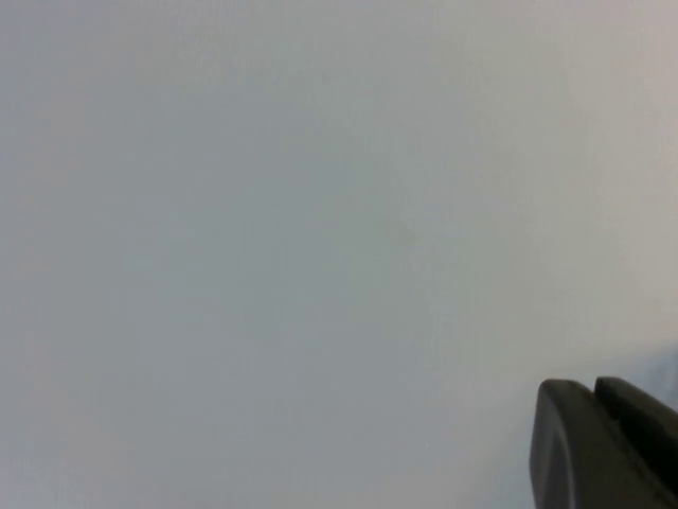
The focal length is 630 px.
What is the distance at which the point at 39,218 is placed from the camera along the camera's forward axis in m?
0.392

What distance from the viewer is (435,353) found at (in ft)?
1.321

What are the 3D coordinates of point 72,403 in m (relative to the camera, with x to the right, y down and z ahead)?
(-0.169, 0.092, 0.403)

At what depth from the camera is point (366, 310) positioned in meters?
0.399

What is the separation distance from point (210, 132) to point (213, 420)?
0.593 feet

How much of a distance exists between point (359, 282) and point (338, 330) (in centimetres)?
3.3

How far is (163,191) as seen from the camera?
0.391m

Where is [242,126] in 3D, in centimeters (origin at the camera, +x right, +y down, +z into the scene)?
(-6.0, -7.9, 38.7)

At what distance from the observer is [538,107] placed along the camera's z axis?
389mm

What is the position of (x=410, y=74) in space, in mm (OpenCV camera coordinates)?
(42, -110, 386)

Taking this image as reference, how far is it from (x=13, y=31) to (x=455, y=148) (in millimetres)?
274

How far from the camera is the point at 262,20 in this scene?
0.382m

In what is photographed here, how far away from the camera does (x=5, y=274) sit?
0.395m

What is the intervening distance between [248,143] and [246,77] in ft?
0.128

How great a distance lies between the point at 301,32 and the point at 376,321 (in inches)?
7.19

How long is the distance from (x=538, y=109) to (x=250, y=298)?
212 millimetres

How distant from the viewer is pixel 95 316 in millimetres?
397

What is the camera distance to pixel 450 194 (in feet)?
1.289
